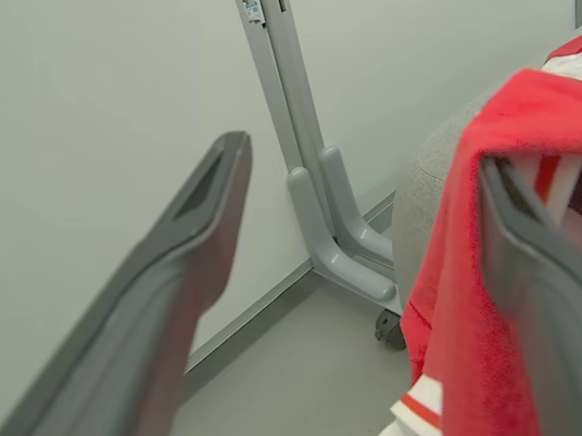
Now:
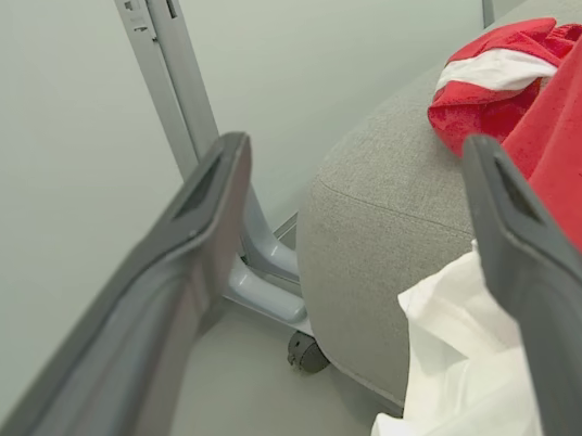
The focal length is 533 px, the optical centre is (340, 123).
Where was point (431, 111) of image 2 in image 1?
hidden
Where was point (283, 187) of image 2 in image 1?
[375, 174]
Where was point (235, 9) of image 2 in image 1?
[336, 3]
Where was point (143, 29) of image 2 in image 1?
[258, 22]
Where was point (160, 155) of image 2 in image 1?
[265, 138]
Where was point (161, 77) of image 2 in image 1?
[269, 66]
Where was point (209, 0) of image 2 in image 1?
out of view
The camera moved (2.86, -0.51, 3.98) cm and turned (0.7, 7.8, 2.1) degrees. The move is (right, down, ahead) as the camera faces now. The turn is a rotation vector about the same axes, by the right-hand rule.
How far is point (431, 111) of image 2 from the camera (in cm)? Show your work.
Match in image 1: hidden, so can't triangulate
Depth by eye ≈ 44.1 cm
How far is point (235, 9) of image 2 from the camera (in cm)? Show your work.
Match in image 1: (336, 3)
Lens distortion: small
Corrected for the turn = (336, 3) rotated by (-0.7, -7.8, -2.1) degrees = (259, 10)
Disparity in x = 259 − 235 = 24 px
Pixels from centre = 259 − 340 = -81 px
Depth = (focal length × move right − pixels from centre × move ahead) ÷ disparity = (533 × 2.86 − (-81) × 3.98) ÷ 24 = (1524.38 − (-322.38)) ÷ 24 = 1846.76 ÷ 24 = 76.9 cm
